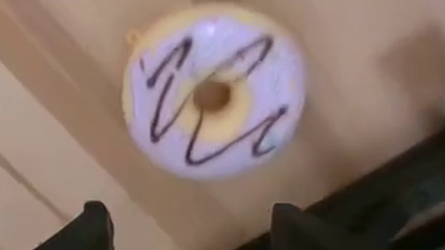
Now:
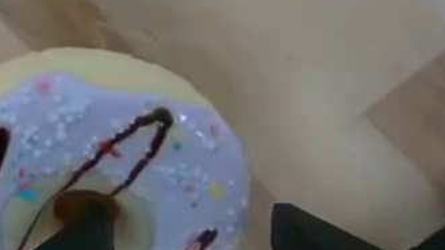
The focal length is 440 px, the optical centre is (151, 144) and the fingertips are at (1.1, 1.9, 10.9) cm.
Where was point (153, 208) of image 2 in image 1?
[255, 90]
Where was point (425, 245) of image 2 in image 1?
[405, 151]
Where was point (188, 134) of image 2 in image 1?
[281, 50]
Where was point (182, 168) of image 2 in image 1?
[276, 69]
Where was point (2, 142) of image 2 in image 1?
[188, 46]
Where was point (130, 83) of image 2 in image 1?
[255, 21]
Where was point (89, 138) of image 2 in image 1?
[231, 47]
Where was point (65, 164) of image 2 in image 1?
[216, 61]
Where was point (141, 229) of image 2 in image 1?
[246, 101]
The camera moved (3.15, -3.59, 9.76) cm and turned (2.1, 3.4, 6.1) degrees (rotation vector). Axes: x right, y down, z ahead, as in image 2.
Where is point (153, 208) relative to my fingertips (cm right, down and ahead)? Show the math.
Match in image 1: (255, 90)
Lens distortion: small
With the camera's turn undone = (255, 90) rotated by (-2.1, -3.4, -6.1) degrees = (222, 98)
Disparity in y = 98 - 208 = -110 px
Pixels from centre = 98 - 144 = -46 px
Depth = (focal length * move down - pixels from centre * move ahead) / disparity = (440 * (-3.59) - (-46) * 9.76) / (-110) = (-1579.6 - (-448.96)) / (-110) = -1130.64 / (-110) = 10.3 cm
Right of the camera = (x - centre x) * depth / focal length = (153 - 151) * 10.3 / 440 = 0.0 cm
Down from the camera = (y - centre y) * depth / focal length = (208 - 144) * 10.3 / 440 = 1.5 cm
From the fingertips = (right, down, depth) - fingertips = (0.0, 1.5, 10.3) - (1.1, 1.9, 10.9) = (-1.1, -0.4, -0.6) cm
Would the fingertips close on that exact spot? yes
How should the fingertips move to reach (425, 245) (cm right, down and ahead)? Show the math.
Match in image 1: (405, 151)
Lens distortion: small
With the camera's turn undone = (405, 151) rotated by (-2.1, -3.4, -6.1) degrees = (372, 142)
Disparity in y = 142 - 245 = -103 px
Pixels from centre = 142 - 144 = -2 px
Depth = (focal length * move down - pixels from centre * move ahead) / disparity = (440 * (-3.59) - (-2) * 9.76) / (-103) = (-1579.6 - (-19.52)) / (-103) = -1560.08 / (-103) = 15.1 cm
Right of the camera = (x - centre x) * depth / focal length = (425 - 151) * 15.1 / 440 = 9.4 cm
Down from the camera = (y - centre y) * depth / focal length = (245 - 144) * 15.1 / 440 = 3.5 cm
From the fingertips = (right, down, depth) - fingertips = (9.4, 3.5, 15.1) - (1.1, 1.9, 10.9) = (8.3, 1.6, 4.2) cm
Would the fingertips close on that exact spot? no
